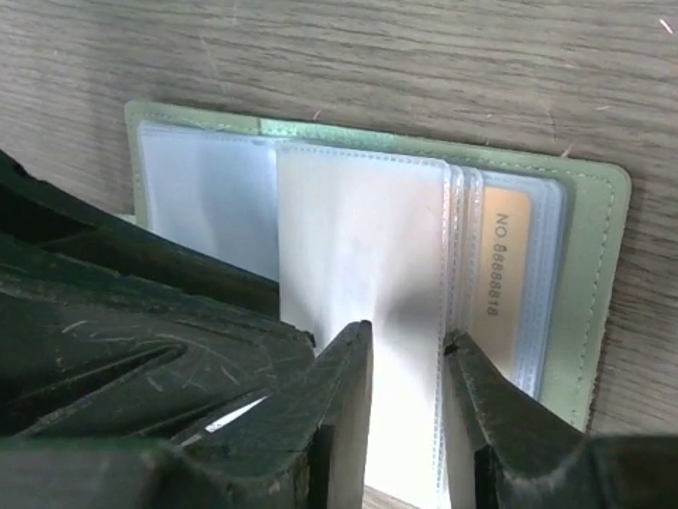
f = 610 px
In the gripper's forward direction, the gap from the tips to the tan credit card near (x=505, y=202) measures 0.02 meters.
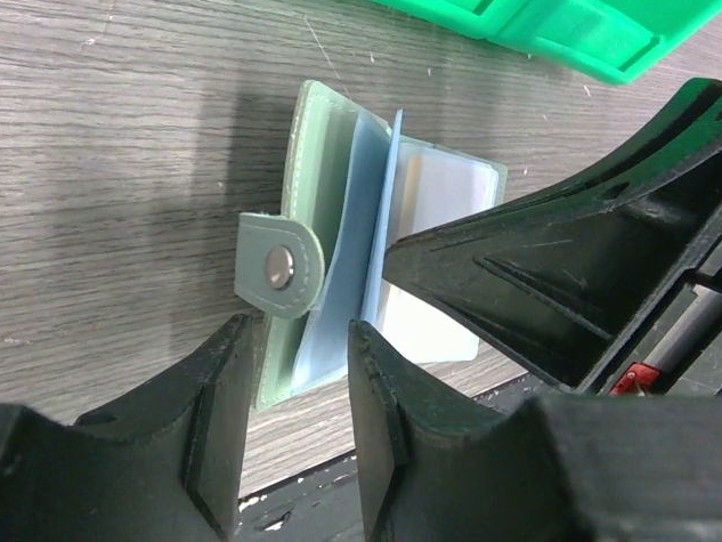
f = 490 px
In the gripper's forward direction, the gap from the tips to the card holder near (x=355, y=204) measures 0.05 meters.
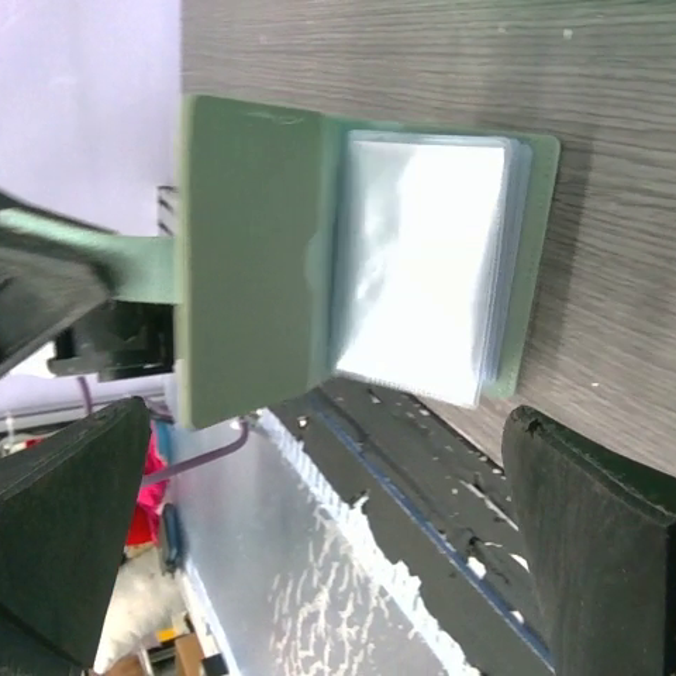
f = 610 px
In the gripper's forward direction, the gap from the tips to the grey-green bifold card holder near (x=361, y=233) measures 0.09 meters.
